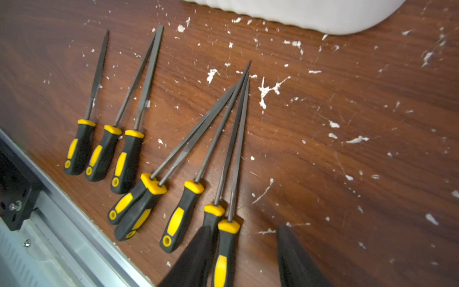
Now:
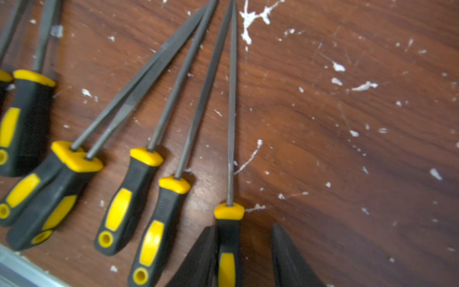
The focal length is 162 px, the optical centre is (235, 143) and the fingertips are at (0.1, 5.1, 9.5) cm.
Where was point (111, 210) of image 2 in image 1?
[171, 221]
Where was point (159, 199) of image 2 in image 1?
[204, 219]
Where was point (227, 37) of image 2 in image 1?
[249, 104]
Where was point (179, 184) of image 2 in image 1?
[217, 209]
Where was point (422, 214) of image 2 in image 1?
[420, 256]
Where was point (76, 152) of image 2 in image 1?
[153, 181]
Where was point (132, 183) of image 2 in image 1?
[184, 204]
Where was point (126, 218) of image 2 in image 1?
[179, 228]
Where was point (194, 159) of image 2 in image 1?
[225, 190]
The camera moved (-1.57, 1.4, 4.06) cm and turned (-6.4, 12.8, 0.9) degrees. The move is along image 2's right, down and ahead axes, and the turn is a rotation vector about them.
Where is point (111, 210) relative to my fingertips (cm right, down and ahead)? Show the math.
Match in image 1: (171, 221)
Lens distortion: small
Without the rotation = (171, 221) rotated by (6.4, -12.8, -0.9) degrees = (130, 209)
Parallax in x = 130 - 111 = 19 px
Pixels from centre = 130 - 235 = -105 px
Depth = (focal length × move right - pixels from centre × move ahead) / parallax = (162 × (-1.57) - (-105) × 4.06) / 19 = (-254.34 - (-426.3)) / 19 = 171.96 / 19 = 9.1 cm
Right of the camera ≈ -7.0 cm
Down from the camera ≈ 3.5 cm
From the fingertips = (right, down, depth) - fingertips = (-7.0, 3.5, 9.1) - (0.1, 5.1, 9.5) = (-7.1, -1.6, -0.4) cm
Between the fingers? no
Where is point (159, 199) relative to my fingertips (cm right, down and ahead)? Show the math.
Match in image 1: (204, 219)
Lens distortion: small
Without the rotation = (204, 219) rotated by (6.4, -12.8, -0.9) degrees = (168, 203)
Parallax in x = 168 - 159 = 9 px, too small to triangulate
Estimated depth ≈ 9.4 cm
Right of the camera ≈ -4.5 cm
Down from the camera ≈ 3.0 cm
From the fingertips = (right, down, depth) - fingertips = (-4.5, 3.0, 9.4) - (0.1, 5.1, 9.5) = (-4.6, -2.1, -0.1) cm
Between the fingers? no
